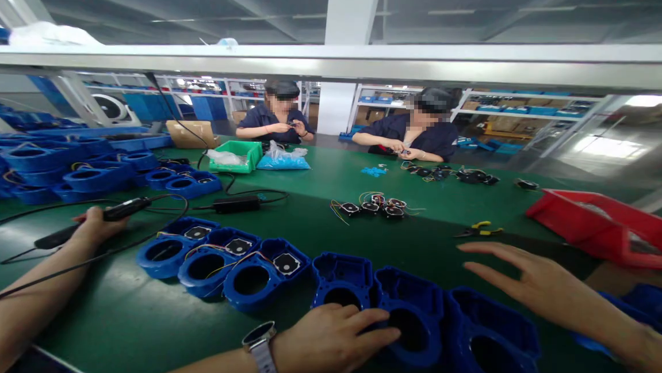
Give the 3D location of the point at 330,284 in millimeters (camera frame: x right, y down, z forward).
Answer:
(-3, 213, 297)

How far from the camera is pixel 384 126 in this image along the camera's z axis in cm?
107.2

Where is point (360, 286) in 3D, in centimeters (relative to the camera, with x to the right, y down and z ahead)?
(4.7, 21.8, 30.3)

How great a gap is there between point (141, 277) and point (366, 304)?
1.345ft

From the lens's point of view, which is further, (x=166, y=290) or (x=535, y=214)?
(x=535, y=214)

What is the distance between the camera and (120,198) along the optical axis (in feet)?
1.653

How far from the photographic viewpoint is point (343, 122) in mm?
3879

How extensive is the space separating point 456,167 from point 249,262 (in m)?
1.049

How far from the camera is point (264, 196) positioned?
22.85 inches

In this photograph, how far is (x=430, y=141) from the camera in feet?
3.341

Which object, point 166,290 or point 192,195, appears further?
point 192,195

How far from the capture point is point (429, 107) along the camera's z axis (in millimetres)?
833

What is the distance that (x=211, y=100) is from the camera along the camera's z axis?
15.874ft

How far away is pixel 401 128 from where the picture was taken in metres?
1.039

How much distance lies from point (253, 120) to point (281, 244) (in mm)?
1096

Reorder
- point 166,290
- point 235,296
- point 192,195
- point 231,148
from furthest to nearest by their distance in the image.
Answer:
point 231,148, point 192,195, point 166,290, point 235,296

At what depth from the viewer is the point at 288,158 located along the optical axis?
0.775m

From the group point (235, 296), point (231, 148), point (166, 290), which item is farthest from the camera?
point (231, 148)

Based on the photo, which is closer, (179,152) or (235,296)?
(235,296)

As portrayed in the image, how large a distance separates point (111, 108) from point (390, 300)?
199.4cm

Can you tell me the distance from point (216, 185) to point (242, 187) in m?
0.085

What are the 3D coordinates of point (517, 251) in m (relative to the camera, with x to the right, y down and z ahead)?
(0.216, 0.101, 0.231)

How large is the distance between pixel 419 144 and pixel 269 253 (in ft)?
3.436
